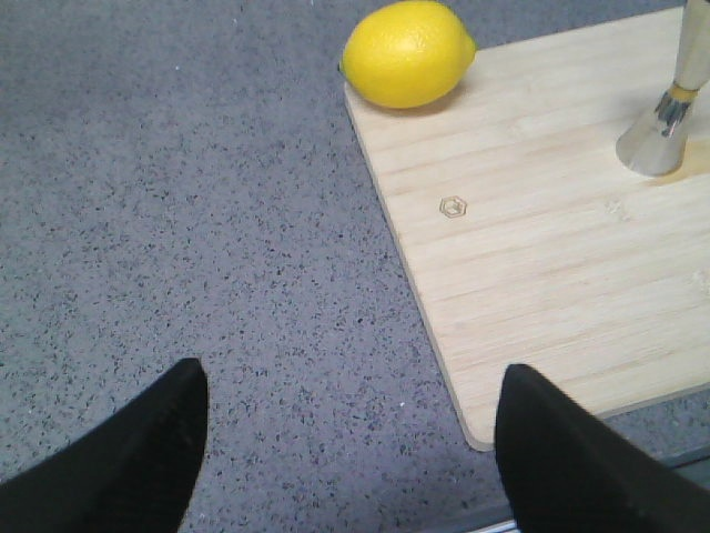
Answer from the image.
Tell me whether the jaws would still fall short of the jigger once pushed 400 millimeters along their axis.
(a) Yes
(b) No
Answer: (b) No
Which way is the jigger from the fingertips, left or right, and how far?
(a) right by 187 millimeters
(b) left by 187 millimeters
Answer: (a) right by 187 millimeters
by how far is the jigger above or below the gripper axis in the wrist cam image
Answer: up by 8 millimeters
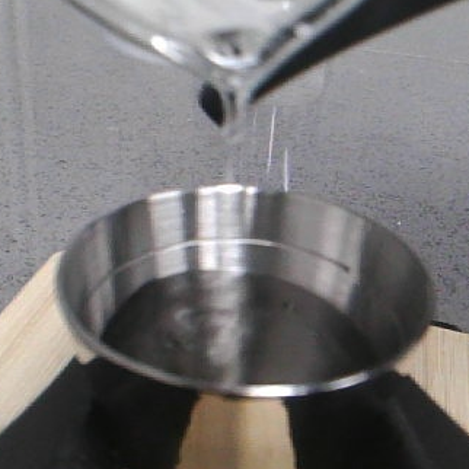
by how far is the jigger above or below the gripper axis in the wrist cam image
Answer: up by 13 millimeters
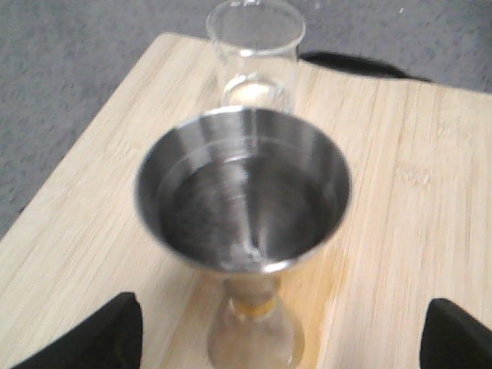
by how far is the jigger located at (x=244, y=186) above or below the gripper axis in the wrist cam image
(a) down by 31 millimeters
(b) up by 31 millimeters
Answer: (b) up by 31 millimeters
